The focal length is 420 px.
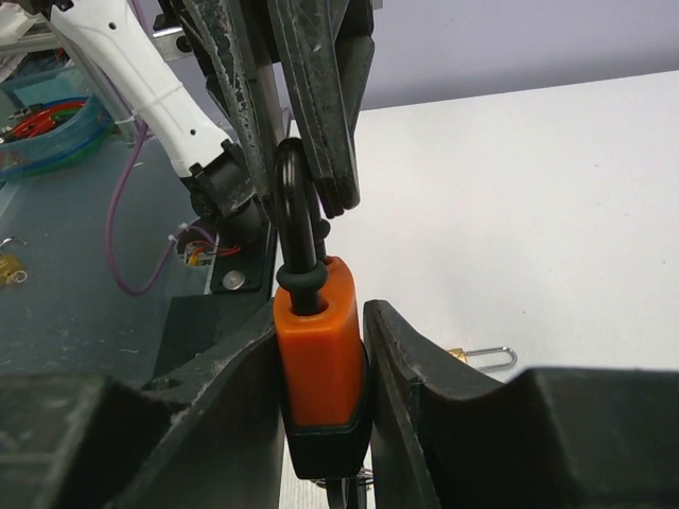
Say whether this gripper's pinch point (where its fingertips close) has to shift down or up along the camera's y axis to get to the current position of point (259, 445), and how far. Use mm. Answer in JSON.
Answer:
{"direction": "down", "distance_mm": 20}

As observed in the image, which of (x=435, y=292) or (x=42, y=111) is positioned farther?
(x=42, y=111)

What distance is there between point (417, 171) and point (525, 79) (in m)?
0.29

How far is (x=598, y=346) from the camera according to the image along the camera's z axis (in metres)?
0.43

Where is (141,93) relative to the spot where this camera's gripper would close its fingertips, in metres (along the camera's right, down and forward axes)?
(-0.196, -0.179, 0.271)

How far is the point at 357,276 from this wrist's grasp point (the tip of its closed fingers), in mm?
384

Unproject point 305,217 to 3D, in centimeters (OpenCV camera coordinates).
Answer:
(-0.7, -0.7, 8.6)

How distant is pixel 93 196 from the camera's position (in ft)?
2.32

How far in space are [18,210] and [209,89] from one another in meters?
0.78

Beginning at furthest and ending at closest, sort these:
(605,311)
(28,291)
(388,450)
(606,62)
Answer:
(606,62), (28,291), (605,311), (388,450)

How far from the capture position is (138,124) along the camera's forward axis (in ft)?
2.52

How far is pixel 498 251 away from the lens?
0.52 m

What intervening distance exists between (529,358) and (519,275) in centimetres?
10.5

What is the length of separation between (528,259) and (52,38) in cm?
128.8

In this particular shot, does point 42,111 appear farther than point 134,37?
Yes

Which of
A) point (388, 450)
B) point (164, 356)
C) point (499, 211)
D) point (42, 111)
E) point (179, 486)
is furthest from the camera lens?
point (42, 111)

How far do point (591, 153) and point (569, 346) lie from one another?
0.31 metres

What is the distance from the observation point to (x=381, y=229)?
570 millimetres

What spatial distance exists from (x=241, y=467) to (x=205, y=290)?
516mm

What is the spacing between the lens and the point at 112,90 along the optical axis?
0.71 metres

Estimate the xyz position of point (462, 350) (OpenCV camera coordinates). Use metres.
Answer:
(0.135, 0.107, 0.448)

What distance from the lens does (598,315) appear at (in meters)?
0.45

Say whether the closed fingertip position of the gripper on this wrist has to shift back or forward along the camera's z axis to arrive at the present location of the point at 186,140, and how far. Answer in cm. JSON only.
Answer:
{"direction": "forward", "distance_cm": 29.9}

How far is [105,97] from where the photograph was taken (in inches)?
28.15

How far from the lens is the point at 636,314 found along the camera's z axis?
44.7cm

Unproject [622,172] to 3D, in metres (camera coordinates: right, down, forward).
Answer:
(0.390, -0.108, 0.562)

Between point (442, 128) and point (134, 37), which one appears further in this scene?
point (442, 128)
